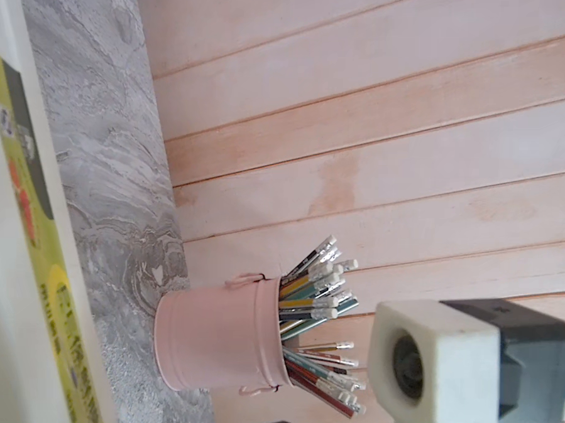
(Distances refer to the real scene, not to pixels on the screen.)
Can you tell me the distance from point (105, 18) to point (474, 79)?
1.190ft

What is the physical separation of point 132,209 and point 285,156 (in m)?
0.21

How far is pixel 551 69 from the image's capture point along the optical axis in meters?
0.47

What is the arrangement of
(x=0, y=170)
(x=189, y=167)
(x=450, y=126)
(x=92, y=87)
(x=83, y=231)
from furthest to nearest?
1. (x=189, y=167)
2. (x=450, y=126)
3. (x=92, y=87)
4. (x=83, y=231)
5. (x=0, y=170)

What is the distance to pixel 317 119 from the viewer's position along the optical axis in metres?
0.50

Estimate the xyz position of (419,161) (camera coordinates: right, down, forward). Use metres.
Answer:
(0.144, -0.047, 0.491)

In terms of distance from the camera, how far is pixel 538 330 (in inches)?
4.51

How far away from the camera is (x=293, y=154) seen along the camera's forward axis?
1.659 feet

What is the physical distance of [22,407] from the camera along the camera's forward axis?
6.4 centimetres

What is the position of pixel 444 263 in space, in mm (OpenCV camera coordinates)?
(178, 59, 503)

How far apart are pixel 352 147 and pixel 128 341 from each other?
31.5 cm

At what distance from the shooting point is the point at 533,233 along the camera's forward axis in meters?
0.49

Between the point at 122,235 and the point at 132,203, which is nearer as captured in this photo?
the point at 122,235

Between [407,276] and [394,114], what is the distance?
171 millimetres

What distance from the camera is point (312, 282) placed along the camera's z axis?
333 mm

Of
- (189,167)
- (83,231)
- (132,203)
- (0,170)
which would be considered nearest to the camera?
(0,170)

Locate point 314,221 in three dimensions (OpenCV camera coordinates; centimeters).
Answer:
(3.4, 1.4, 51.3)

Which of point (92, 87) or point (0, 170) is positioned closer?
point (0, 170)

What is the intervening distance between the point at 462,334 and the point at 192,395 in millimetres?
349

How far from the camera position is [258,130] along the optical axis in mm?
507

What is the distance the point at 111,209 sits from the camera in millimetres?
317

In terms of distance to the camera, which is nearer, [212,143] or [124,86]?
[124,86]

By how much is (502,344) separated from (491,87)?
0.42 meters
